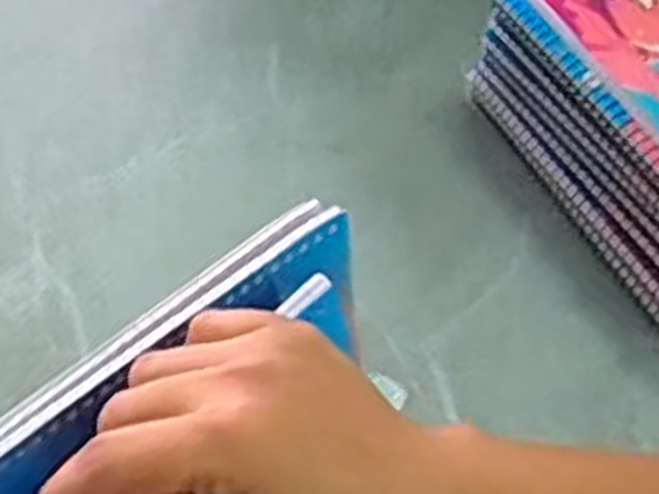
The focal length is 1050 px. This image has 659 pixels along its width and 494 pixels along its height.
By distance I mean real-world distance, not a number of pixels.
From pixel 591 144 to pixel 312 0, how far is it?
243 millimetres

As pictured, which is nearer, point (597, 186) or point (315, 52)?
point (597, 186)

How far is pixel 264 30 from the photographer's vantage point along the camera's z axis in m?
0.677

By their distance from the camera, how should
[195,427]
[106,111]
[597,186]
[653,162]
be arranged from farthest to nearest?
[106,111]
[597,186]
[653,162]
[195,427]

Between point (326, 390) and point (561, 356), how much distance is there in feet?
0.830

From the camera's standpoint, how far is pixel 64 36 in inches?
27.74

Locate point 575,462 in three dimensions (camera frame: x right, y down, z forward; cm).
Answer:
(7.6, 6.7, 32.5)

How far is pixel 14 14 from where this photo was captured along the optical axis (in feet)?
2.395

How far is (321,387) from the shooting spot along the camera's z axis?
305mm

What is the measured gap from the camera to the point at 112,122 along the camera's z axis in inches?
25.32

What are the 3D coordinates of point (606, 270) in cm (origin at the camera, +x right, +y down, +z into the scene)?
(14.7, 1.2, 55.9)

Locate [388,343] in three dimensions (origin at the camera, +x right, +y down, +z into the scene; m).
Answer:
(0.030, 0.050, 0.544)

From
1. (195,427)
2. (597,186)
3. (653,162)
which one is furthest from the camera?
(597,186)

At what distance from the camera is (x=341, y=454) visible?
0.294 m

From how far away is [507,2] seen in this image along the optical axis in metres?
0.555

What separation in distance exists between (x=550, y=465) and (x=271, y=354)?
94 millimetres

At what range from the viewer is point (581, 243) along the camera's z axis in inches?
22.28

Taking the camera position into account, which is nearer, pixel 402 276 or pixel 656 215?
pixel 656 215

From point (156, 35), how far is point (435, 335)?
0.290 m

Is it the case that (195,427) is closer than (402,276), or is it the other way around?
(195,427)

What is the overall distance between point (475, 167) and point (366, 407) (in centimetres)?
31.6

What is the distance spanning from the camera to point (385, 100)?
2.114 ft

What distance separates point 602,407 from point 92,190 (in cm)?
30.7
